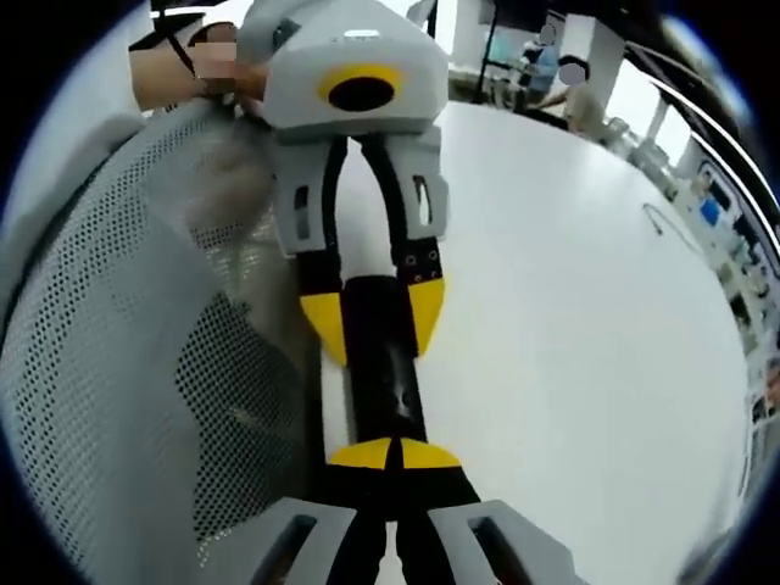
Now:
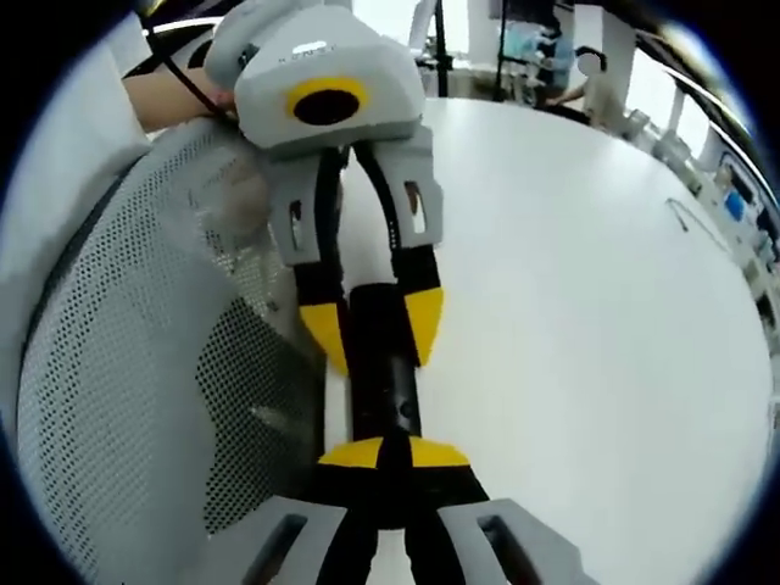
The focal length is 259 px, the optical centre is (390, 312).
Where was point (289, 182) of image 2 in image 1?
[297, 167]
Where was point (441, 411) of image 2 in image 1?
[442, 401]
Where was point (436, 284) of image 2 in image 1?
[439, 276]
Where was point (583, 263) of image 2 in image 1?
[566, 262]
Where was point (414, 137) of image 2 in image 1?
[426, 133]
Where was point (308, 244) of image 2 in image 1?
[314, 232]
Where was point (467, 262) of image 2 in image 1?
[458, 257]
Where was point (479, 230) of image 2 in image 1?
[469, 227]
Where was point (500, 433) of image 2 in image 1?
[498, 420]
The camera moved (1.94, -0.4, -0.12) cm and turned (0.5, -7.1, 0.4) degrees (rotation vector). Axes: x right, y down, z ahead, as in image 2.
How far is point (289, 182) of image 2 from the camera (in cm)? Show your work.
In image 1: (297, 167)
Lens distortion: too large to triangulate
Estimated depth ≈ 11.3 cm
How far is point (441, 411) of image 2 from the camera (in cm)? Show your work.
In image 1: (442, 401)
Lens distortion: small
Without the rotation = (442, 401) rotated by (-0.5, 7.1, -0.4) degrees = (477, 406)
Parallax in x = 477 - 441 = 36 px
Pixels from centre = 477 - 390 = 87 px
Depth = (focal length · move right - pixels from centre · move ahead) / parallax = (259 · 1.94 - 87 · (-0.12)) / 36 = (502.46 - (-10.44)) / 36 = 512.9 / 36 = 14.2 cm
